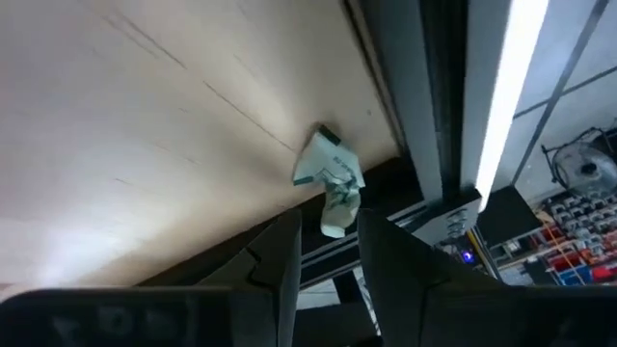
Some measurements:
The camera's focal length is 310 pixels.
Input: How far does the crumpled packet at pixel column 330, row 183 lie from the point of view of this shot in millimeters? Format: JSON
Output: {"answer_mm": 110}
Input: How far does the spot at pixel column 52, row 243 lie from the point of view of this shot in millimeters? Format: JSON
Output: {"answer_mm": 97}
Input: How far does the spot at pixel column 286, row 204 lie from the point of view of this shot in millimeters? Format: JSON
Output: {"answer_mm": 129}
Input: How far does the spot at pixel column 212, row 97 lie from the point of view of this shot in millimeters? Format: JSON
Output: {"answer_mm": 69}
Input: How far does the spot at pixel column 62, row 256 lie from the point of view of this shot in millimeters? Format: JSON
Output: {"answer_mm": 106}
